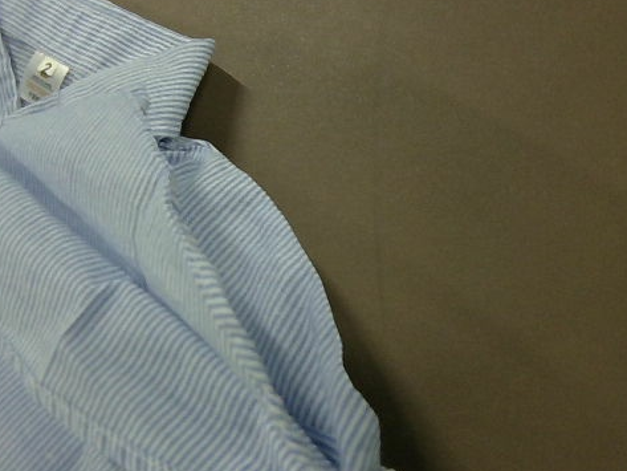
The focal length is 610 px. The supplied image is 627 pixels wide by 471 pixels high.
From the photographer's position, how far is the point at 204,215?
0.227 meters

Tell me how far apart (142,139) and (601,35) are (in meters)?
0.175

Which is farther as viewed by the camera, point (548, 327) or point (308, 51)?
point (308, 51)

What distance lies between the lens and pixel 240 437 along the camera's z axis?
19.2 cm

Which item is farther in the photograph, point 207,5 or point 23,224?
point 207,5

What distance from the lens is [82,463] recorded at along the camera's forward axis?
8.94 inches

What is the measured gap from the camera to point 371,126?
23.8 cm

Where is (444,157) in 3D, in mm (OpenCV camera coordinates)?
(49, -29, 229)

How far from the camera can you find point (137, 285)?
0.727ft

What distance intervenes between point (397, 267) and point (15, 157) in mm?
165

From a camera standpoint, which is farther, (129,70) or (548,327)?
(129,70)

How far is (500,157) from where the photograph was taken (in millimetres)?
224

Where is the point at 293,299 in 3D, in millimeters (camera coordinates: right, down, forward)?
(-7, 21, 207)

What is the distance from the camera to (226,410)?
0.195 meters

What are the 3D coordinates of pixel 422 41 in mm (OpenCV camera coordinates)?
(43, -77, 240)

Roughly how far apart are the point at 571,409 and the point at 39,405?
193 mm

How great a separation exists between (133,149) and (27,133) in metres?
0.058

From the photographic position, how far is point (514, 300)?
0.701 feet

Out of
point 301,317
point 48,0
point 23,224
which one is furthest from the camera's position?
point 48,0

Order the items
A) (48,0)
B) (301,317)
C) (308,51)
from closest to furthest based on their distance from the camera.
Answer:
1. (301,317)
2. (308,51)
3. (48,0)

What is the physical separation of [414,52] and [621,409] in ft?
0.477

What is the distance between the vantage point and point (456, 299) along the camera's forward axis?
0.219 m
